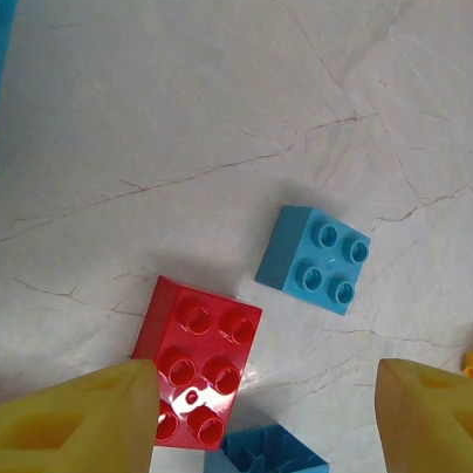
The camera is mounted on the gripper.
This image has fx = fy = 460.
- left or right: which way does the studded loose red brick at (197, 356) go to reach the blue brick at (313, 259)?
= right
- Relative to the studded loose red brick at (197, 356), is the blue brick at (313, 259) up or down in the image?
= up
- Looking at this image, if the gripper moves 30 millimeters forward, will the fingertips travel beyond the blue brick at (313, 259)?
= No.
